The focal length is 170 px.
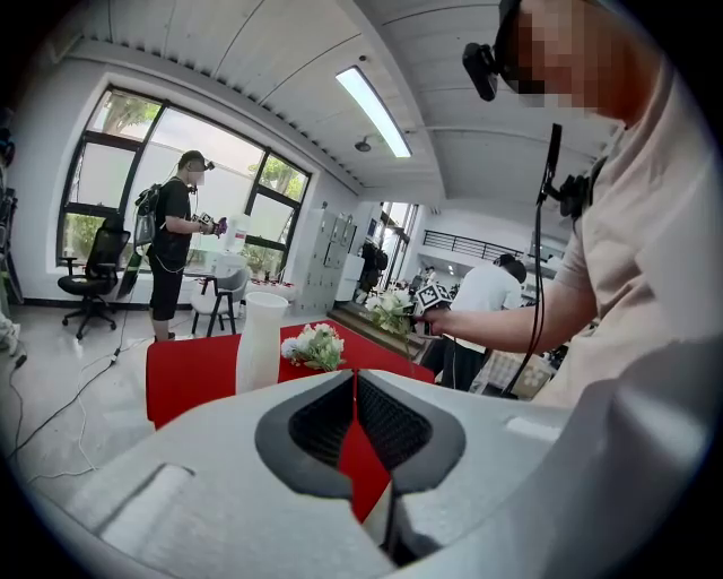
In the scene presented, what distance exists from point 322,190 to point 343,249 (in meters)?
1.19

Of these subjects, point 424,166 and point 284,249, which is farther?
point 284,249

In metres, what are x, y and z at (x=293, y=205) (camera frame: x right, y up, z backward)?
(-1.182, 1.501, -2.887)

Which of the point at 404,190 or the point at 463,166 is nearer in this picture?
the point at 463,166

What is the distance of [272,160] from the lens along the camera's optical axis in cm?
229.5

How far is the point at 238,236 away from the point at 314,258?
1.21m

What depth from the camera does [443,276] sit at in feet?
17.06

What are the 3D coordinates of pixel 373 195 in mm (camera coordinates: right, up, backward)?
(353, 1991, -3463)

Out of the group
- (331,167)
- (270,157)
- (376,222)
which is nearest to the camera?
(270,157)

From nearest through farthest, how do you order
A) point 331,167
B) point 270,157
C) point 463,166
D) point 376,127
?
1. point 376,127
2. point 463,166
3. point 270,157
4. point 331,167

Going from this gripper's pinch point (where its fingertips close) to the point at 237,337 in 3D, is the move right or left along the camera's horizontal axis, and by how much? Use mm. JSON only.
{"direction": "left", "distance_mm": 426}

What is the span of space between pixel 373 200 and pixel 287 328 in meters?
3.50

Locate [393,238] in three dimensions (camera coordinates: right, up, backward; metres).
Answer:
(0.976, 1.293, -4.426)

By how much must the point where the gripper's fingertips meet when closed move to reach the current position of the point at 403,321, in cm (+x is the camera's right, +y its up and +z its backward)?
(15.0, -6.7, -45.1)

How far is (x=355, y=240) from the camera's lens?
3985mm

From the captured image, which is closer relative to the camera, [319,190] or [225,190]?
[225,190]

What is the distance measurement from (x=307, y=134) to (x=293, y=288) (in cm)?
254.8

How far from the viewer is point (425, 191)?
2.83 meters

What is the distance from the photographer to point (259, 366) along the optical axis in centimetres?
28.2

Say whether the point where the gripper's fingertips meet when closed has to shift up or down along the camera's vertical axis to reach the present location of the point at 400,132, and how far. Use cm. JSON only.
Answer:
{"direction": "up", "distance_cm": 161.3}

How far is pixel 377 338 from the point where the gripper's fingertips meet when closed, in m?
2.83

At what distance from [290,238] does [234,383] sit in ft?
10.20

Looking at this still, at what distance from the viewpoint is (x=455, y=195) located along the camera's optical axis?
8.633 ft

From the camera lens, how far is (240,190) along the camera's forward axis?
2124mm

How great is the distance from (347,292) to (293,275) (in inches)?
48.25

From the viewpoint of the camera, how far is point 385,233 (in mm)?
4341

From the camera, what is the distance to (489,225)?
4.38 meters
